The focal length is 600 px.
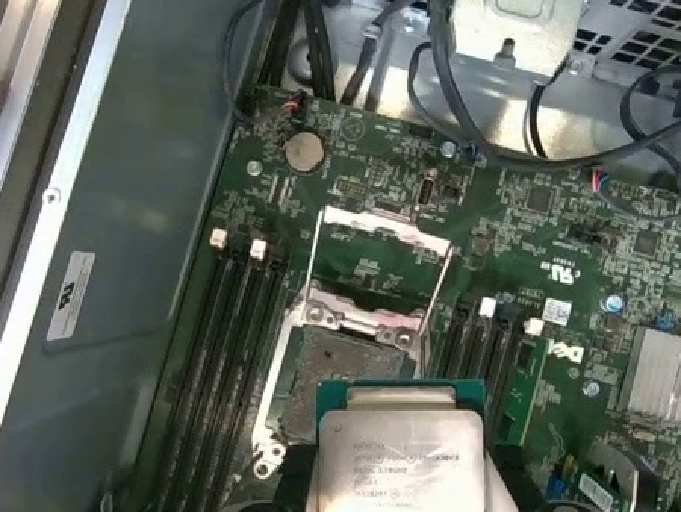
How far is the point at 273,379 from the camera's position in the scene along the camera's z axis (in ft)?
1.005

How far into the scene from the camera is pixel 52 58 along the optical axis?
16.5 cm

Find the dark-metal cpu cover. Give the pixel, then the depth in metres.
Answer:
(388, 221), 0.307 metres

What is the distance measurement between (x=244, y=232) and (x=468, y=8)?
0.507 ft

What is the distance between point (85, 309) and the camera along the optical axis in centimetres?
21.7

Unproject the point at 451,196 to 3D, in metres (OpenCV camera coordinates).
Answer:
(0.057, -0.031, 0.305)

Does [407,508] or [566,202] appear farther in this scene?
[566,202]

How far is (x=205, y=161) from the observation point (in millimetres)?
295

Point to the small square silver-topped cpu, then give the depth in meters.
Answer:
[401, 487], 0.155 meters

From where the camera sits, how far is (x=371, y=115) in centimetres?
31.1

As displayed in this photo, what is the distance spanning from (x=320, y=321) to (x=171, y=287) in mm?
75

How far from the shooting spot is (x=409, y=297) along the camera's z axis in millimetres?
305

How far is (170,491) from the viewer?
1.006 feet

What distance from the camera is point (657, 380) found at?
284mm

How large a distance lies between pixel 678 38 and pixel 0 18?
0.367 metres

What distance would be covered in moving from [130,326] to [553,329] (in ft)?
0.658

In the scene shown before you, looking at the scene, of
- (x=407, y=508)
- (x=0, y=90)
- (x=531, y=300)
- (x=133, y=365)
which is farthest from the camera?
(x=0, y=90)

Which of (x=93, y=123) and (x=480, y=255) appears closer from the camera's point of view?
(x=93, y=123)

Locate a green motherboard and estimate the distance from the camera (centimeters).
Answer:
[600, 276], 29.9 centimeters

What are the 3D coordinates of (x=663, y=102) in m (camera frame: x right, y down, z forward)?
(0.177, -0.084, 0.316)
